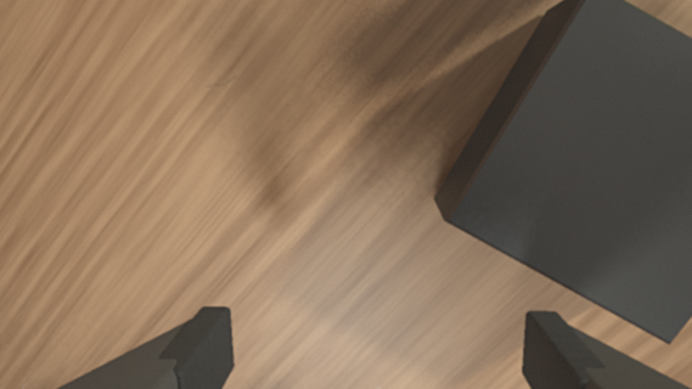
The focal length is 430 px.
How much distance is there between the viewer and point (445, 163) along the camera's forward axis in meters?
0.12

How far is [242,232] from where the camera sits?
0.13 m

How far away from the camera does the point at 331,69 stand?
4.78 inches

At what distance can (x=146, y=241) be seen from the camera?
0.450 feet

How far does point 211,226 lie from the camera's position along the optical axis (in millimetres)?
134

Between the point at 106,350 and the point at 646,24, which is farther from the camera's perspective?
the point at 106,350

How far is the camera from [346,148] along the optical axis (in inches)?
4.93

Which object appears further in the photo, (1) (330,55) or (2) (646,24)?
(1) (330,55)

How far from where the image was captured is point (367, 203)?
5.03 inches

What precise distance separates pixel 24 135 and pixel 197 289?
0.236 ft

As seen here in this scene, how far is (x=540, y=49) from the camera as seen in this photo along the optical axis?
97 mm

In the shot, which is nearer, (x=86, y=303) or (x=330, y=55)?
(x=330, y=55)

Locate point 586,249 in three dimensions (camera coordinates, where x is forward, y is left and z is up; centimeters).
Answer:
(9.7, -5.5, -1.3)

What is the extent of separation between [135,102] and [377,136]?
0.241 feet

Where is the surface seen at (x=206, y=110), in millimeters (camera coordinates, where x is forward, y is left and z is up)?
(127, 42, 25)

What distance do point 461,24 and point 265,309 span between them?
103 mm

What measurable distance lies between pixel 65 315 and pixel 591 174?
164mm
